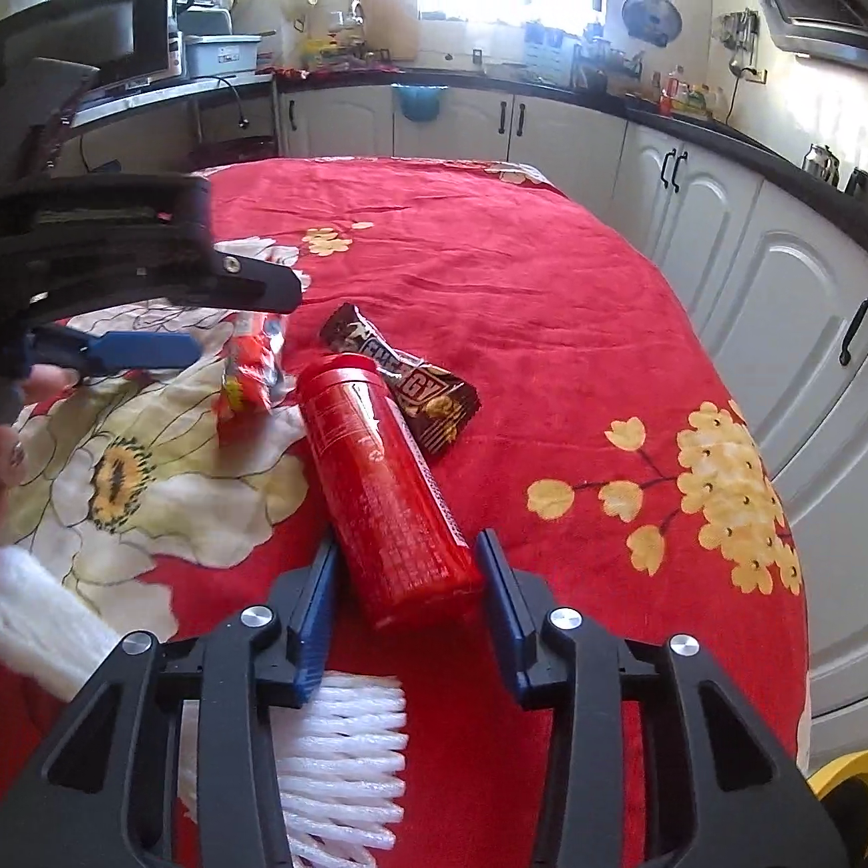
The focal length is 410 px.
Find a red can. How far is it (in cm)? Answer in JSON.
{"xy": [412, 567], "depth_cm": 9.2}
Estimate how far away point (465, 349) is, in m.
0.183
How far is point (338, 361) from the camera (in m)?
0.127
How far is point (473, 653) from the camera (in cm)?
10.2
